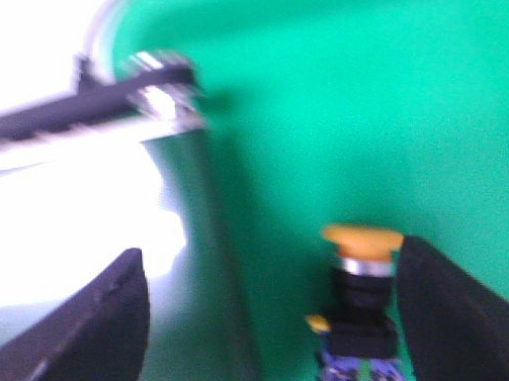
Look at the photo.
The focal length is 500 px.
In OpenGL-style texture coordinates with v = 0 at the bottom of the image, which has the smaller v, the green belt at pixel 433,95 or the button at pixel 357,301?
the button

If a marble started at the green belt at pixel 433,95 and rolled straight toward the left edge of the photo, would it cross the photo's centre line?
yes

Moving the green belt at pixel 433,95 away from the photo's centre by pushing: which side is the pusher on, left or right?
left

